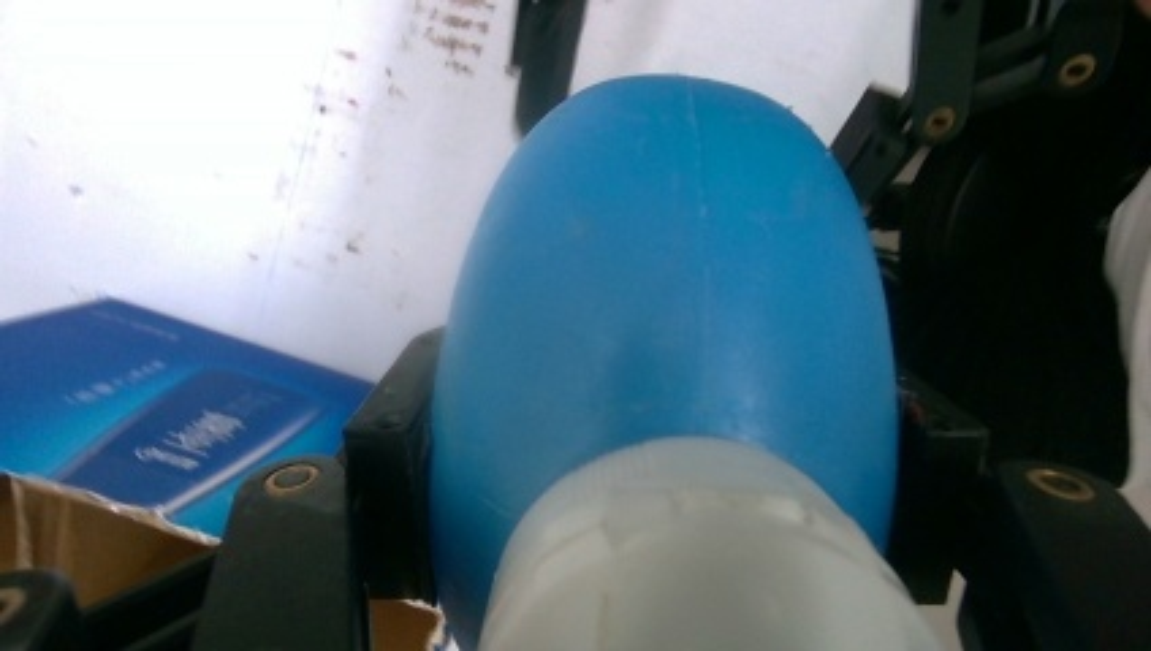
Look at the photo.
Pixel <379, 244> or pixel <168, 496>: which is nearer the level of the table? Pixel <379, 244>
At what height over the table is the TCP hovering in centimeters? 23.5 cm
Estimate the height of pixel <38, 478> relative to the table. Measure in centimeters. 15.8 cm
